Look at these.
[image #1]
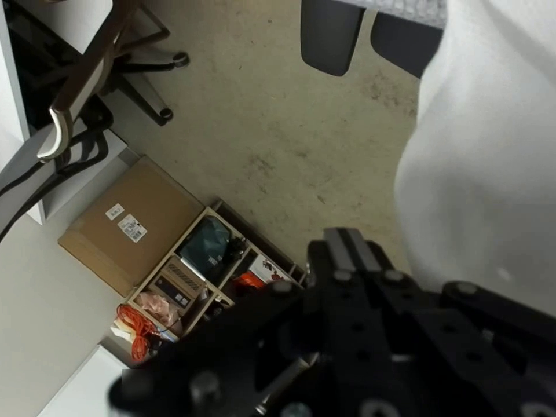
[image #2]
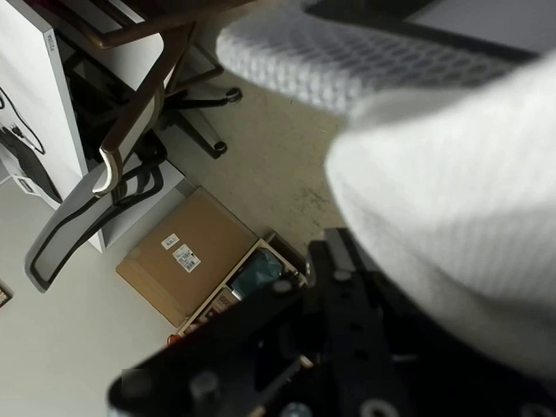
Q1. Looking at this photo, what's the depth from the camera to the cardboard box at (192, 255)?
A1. 228 centimetres

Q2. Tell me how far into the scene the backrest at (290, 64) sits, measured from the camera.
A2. 10 centimetres

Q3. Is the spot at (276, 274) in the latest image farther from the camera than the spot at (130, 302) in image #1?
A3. Yes

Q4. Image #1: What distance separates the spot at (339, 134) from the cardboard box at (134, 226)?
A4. 122 centimetres

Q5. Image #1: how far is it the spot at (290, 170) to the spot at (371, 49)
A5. 73 centimetres

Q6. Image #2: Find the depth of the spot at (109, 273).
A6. 223 centimetres

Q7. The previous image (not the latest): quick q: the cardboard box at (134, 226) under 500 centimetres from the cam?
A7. Yes

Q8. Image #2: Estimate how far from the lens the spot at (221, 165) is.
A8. 224 centimetres

